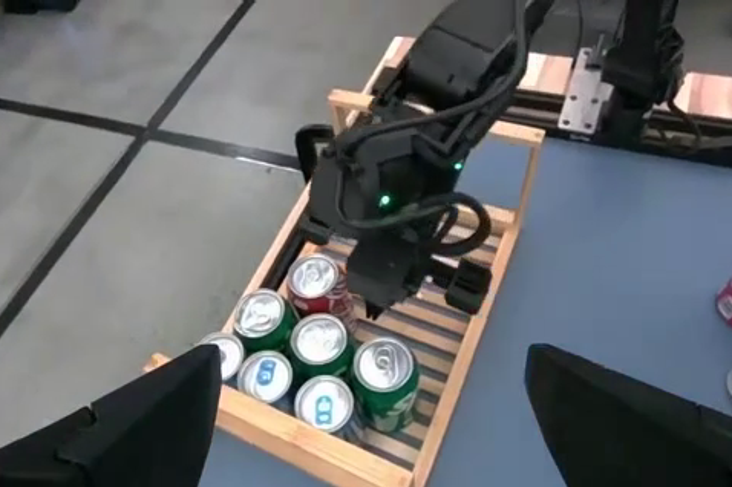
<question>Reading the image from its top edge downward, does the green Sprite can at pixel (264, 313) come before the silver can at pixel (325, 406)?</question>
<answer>Yes.</answer>
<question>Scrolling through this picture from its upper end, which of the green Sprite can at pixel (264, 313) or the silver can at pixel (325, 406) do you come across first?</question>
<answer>The green Sprite can.</answer>
